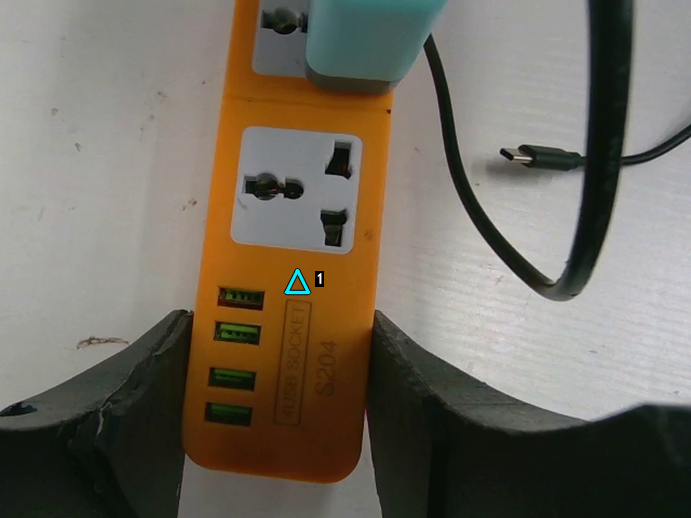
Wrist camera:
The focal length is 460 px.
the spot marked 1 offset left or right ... right: 0.2 centimeters
